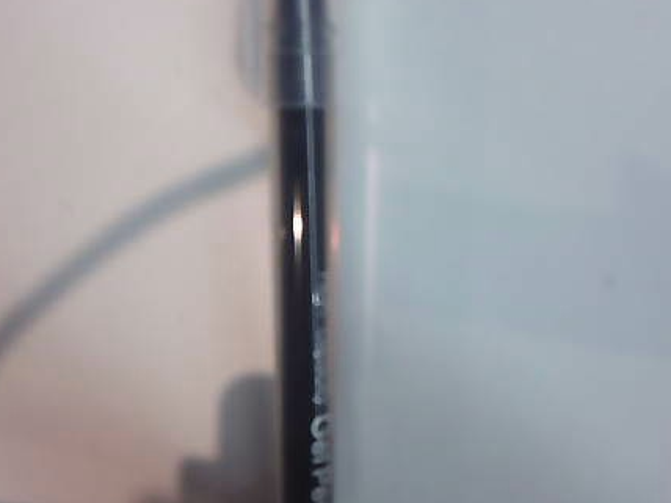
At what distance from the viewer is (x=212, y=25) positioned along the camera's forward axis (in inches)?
4.05

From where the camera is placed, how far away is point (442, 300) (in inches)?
3.99

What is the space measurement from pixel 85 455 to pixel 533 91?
0.092m

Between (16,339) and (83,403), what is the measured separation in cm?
1.5

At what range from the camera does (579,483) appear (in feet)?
0.331

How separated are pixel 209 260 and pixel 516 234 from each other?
4.6cm

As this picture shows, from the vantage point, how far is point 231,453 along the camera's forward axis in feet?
0.371

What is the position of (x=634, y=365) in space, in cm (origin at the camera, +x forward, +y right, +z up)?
(9.6, 4.1, -1.6)

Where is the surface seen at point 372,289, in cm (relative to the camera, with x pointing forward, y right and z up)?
(10.4, 0.5, -0.6)

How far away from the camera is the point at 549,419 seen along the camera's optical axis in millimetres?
100

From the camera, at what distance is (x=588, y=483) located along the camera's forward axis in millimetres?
100

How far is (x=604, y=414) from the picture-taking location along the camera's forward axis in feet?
0.323

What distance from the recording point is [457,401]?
0.103 meters

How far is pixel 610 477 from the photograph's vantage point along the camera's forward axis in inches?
3.92

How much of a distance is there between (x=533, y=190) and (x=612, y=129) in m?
0.012

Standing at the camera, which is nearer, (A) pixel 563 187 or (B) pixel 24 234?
(A) pixel 563 187

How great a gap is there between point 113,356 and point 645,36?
0.091 meters

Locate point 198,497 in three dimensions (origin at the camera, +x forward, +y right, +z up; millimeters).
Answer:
(116, -22, -40)

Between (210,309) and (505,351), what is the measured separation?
4.5 centimetres

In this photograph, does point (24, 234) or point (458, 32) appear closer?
point (458, 32)
